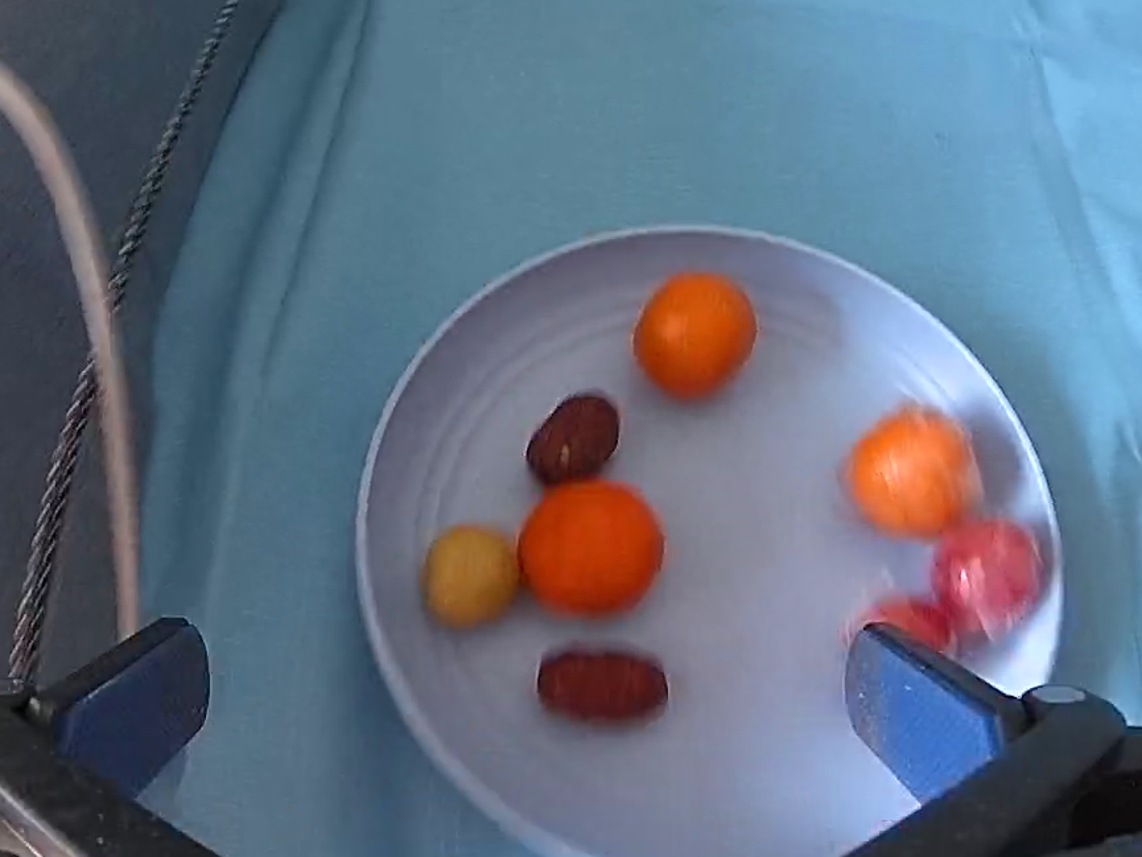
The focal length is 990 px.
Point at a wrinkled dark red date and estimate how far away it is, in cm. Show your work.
Pixel: (602, 687)
Edges: (537, 683), (667, 688)
Apparent span = √((667 - 537)² + (688 - 683)²) = 130 px
Physical span ≈ 3.4 cm
Distance from the camera = focal length × physical span / apparent span = 990 × 3.4 / 130 = 25.9 cm
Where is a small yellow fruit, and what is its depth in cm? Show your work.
Pixel: (470, 568)
Edges: (471, 526), (471, 627)
Apparent span = 627 - 526 = 101 px
Physical span ≈ 2.7 cm
Distance from the camera = focal length × physical span / apparent span = 990 × 2.7 / 101 = 26.5 cm
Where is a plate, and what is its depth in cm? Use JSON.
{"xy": [749, 782], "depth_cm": 24.3}
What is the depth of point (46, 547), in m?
0.223
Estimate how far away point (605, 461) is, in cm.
28.3
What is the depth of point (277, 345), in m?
0.290
